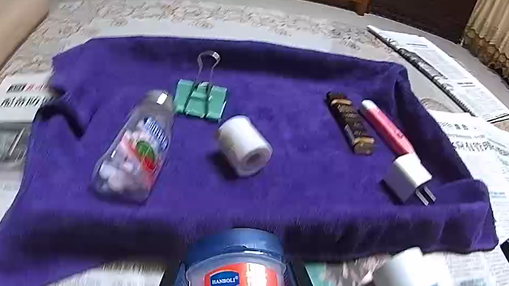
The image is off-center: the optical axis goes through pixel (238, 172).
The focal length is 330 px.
Q1. Roughly where is the small pink lip balm jar relative to the camera, in cm? Use x forward, y right, z up for the axes and give x, y, z.
A1. (11.0, 0.0, -2.7)

Q2. Output the position of the white tape roll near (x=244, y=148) relative to the camera: x, y, z in cm, axes x forward, y right, z up.
A2. (22.0, 0.6, 2.5)

Q3. What is the 3D position of the green binder clip relative to the camera, given as x, y, z in cm with axes x forward, y right, z up?
A3. (26.7, -2.9, 7.2)

